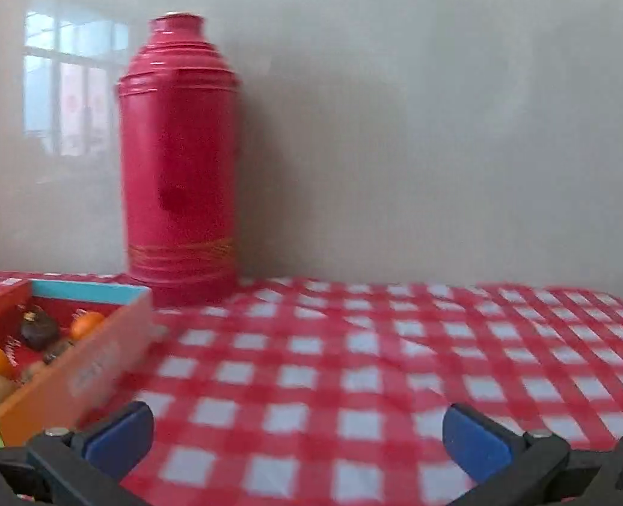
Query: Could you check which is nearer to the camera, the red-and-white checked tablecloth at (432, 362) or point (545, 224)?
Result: the red-and-white checked tablecloth at (432, 362)
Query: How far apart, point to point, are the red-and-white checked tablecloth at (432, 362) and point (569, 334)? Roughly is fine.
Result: 198 mm
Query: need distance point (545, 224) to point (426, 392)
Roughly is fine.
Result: 389 mm
